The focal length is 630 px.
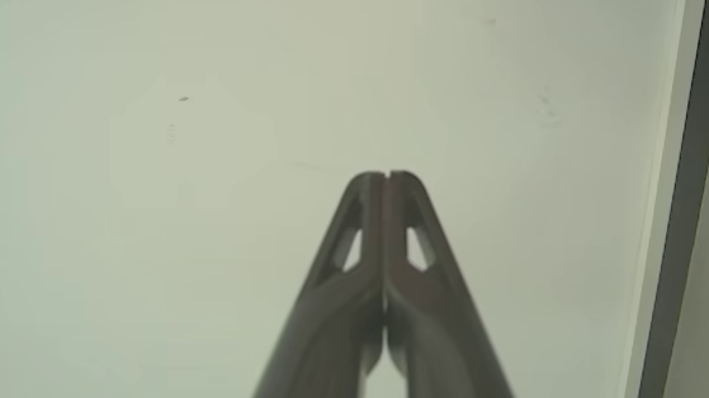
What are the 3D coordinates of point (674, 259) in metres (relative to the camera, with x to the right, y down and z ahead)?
(0.396, 0.075, 0.730)

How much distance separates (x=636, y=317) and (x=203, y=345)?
0.55 metres

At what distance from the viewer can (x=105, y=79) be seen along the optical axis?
619mm

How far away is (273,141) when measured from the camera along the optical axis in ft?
2.15

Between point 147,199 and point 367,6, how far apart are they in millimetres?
313

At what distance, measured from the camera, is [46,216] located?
684mm

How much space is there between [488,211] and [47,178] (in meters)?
0.48

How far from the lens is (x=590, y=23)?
601mm

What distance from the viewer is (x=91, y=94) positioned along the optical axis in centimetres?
62.6

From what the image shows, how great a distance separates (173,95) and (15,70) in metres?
0.15

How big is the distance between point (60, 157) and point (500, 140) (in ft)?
1.51

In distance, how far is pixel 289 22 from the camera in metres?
0.60

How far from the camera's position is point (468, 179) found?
2.236ft

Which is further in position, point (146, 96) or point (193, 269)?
point (193, 269)

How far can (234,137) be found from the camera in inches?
25.72

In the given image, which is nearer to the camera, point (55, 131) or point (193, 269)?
point (55, 131)

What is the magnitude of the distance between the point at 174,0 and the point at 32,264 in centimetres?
34.3

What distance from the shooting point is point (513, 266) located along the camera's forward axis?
73.7cm

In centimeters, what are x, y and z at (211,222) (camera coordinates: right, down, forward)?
(-15.8, 2.5, 69.8)

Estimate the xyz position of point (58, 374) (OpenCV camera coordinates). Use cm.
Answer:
(-35.8, 21.3, 78.3)
